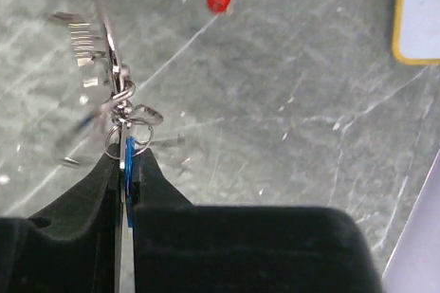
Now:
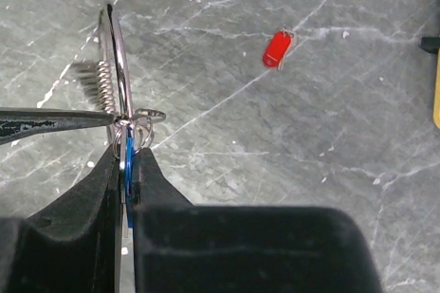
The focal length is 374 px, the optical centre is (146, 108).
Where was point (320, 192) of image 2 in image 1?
[282, 150]
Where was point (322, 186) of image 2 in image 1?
[283, 143]
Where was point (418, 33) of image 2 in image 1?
out of view
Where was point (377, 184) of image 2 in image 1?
[337, 129]
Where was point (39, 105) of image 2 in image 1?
out of view
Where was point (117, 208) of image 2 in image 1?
on the gripper
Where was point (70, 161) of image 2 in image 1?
out of view
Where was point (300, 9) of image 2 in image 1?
out of view
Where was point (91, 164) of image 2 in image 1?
[4, 179]
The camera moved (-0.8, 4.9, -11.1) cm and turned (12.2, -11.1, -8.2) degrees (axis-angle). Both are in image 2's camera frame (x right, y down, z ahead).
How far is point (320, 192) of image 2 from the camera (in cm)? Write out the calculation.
Same point in image 1: (282, 150)
Lens distortion: small
With the camera's turn undone = (282, 150) rotated by (-12.2, 11.1, 8.2) degrees = (367, 271)
Parallax in y = 271 − 192 = 79 px
Pixels from centre = 271 − 108 = 163 px
Depth = (focal length × move down − pixels from centre × move ahead) / parallax = (374 × 4.9 − 163 × (-11.1)) / 79 = (1832.6 − (-1809.3)) / 79 = 3641.9 / 79 = 46.1 cm
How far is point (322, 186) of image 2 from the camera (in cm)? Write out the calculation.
Same point in image 1: (283, 143)
Lens distortion: small
With the camera's turn undone = (283, 143) rotated by (-12.2, 11.1, 8.2) degrees = (369, 263)
Parallax in y = 263 − 186 = 77 px
Pixels from centre = 263 − 108 = 155 px
Depth = (focal length × move down − pixels from centre × move ahead) / parallax = (374 × 4.9 − 155 × (-11.1)) / 77 = (1832.6 − (-1720.5)) / 77 = 3553.1 / 77 = 46.1 cm
